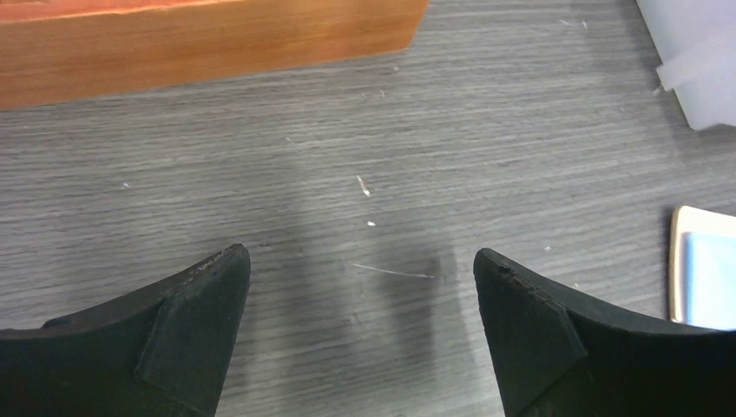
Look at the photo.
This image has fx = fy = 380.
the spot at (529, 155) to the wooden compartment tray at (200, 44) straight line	0.157 m
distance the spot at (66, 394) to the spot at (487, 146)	0.176 m
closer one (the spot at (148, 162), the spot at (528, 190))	the spot at (148, 162)
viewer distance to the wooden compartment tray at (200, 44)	0.144 m
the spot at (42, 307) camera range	0.142 m
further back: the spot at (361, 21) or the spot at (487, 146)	the spot at (487, 146)
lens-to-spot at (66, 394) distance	0.060 m
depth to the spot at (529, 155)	0.188 m
